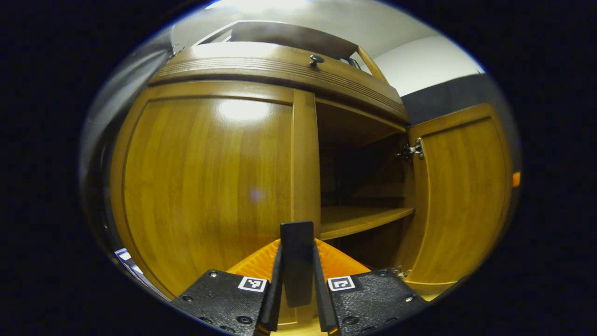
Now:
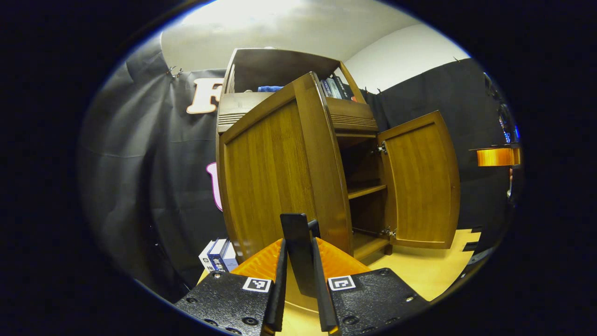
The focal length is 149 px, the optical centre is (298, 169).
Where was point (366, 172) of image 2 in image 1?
[382, 186]
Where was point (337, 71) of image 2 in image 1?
[355, 55]
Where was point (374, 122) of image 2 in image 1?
[404, 109]
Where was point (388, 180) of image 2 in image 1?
[419, 201]
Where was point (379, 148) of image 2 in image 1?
[411, 149]
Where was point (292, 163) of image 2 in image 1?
moved
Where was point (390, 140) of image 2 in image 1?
[430, 138]
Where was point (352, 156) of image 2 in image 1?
[364, 159]
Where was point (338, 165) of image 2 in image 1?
moved
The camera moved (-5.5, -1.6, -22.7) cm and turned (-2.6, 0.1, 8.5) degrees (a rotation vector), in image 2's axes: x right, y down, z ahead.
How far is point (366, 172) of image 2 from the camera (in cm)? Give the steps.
Match in image 1: (382, 186)
Lens distortion: too large to triangulate
Depth ≈ 58.5 cm
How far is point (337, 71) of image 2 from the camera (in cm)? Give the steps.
Match in image 1: (355, 55)
Lens distortion: too large to triangulate
Depth ≈ 70.0 cm
